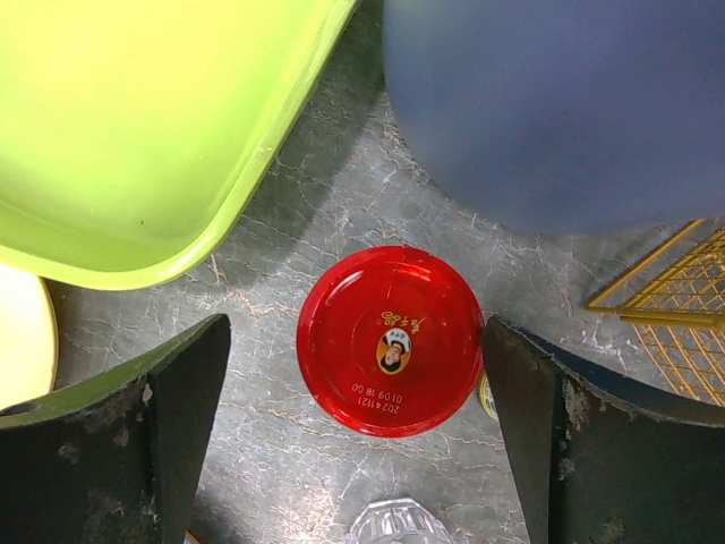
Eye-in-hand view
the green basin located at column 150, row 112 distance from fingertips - 8.8 in
